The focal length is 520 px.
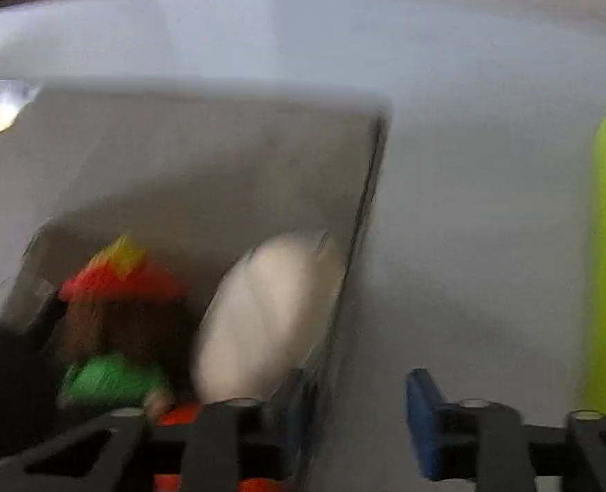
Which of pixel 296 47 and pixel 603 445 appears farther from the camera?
pixel 296 47

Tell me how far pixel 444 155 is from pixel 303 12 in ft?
0.74

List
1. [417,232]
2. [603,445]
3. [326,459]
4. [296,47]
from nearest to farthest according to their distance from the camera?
1. [603,445]
2. [326,459]
3. [417,232]
4. [296,47]

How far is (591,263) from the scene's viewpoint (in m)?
0.30

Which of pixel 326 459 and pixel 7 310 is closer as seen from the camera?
pixel 326 459

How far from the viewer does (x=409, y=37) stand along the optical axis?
439 millimetres

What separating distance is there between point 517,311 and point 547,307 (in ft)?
0.07

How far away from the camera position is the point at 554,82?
39.4 cm

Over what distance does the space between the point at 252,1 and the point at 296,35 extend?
0.09m

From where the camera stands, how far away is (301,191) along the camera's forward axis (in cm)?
35.0

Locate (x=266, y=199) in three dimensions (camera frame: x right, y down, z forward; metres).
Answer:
(-0.025, -0.031, 0.350)

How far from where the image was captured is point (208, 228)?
34.1 cm

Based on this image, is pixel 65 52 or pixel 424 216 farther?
pixel 65 52

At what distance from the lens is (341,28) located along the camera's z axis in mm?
455

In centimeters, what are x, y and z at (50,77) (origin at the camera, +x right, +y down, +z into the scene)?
(-26.2, -17.3, 46.8)

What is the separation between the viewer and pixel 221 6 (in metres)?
0.50

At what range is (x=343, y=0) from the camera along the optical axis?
1.578ft

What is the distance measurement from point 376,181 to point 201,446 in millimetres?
291

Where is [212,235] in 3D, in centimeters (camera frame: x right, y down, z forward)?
(-5.9, -0.7, 33.8)

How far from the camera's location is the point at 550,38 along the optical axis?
16.91 inches

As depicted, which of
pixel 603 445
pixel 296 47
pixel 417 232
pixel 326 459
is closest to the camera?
pixel 603 445

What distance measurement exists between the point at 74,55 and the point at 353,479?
0.48 metres

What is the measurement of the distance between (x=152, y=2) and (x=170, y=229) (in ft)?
1.07
